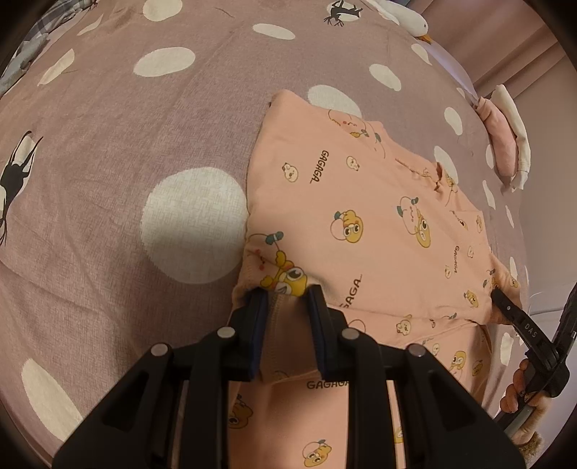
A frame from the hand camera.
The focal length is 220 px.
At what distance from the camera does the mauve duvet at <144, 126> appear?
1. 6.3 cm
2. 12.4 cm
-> 2. 12.4 cm
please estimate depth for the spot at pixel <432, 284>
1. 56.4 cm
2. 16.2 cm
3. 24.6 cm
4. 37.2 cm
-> 2. 16.2 cm
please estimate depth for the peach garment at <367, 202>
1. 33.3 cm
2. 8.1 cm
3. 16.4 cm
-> 3. 16.4 cm
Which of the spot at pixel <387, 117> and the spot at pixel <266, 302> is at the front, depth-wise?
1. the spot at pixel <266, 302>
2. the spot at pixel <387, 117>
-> 1. the spot at pixel <266, 302>
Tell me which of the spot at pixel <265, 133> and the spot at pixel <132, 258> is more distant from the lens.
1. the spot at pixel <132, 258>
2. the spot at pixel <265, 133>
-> 2. the spot at pixel <265, 133>
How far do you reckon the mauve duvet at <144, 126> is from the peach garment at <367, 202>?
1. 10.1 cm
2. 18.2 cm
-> 2. 18.2 cm
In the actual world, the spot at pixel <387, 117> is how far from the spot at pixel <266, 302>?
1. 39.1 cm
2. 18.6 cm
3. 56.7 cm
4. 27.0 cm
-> 4. 27.0 cm
